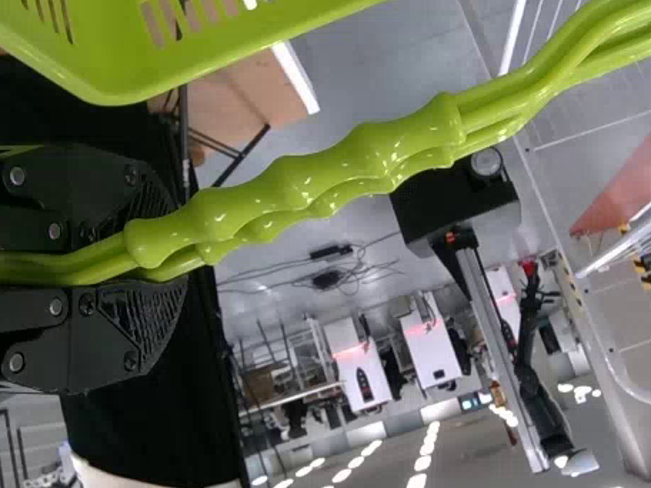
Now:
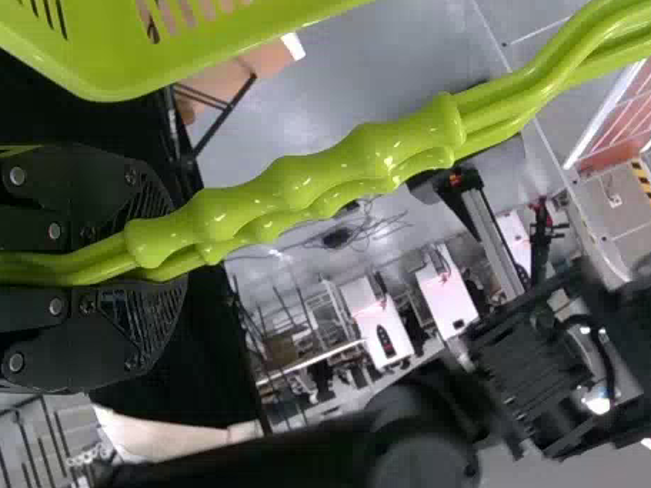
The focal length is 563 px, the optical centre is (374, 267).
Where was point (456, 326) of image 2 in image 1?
[436, 375]
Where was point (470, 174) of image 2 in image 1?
[466, 234]
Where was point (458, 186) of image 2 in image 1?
[454, 244]
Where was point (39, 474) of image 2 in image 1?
out of view
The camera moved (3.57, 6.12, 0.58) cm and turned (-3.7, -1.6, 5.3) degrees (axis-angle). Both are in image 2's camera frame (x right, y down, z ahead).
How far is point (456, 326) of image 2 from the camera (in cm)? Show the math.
Match in image 1: (436, 375)
Lens distortion: small
With the camera's turn undone = (436, 375) rotated by (3.7, 1.6, -5.3) degrees = (459, 331)
Shift in y = 331 − 326 = 5 px, too small to triangulate
Estimated depth ≈ 611.6 cm
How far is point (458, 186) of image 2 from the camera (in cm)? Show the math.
Match in image 1: (454, 244)
Lens distortion: small
With the camera's turn undone = (454, 244) rotated by (3.7, 1.6, -5.3) degrees = (466, 199)
Shift in y = 199 − 186 = 13 px
Pixels from centre = 199 − 267 = -68 px
Depth = (focal length × move down − pixels from centre × move ahead) / shift = (563 × 6.12 − (-68) × 0.58) / 13 = (3445.56 − (-39.44)) / 13 = 3485 / 13 = 268.1 cm
